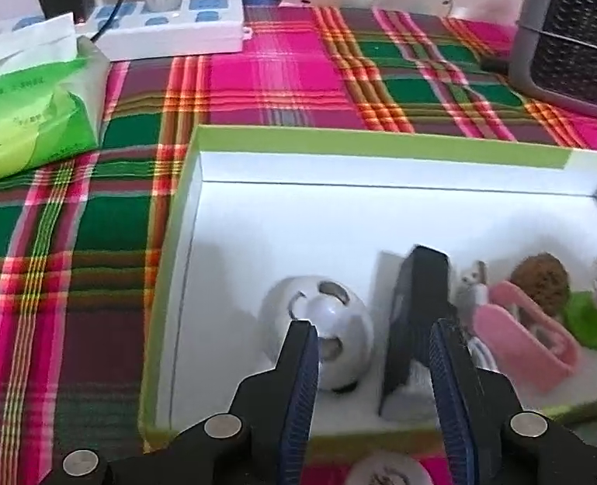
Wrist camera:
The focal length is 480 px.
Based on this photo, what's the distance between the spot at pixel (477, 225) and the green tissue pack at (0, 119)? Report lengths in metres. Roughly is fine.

Approximately 0.27 m.

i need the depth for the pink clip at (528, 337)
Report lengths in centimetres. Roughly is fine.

The depth is 16 cm.

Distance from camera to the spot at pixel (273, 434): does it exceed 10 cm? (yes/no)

No

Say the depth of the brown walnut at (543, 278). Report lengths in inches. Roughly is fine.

Roughly 7 in.

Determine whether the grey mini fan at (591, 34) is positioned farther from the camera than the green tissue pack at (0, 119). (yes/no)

Yes

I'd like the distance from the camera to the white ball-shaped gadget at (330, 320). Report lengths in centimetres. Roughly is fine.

Close to 17 cm.

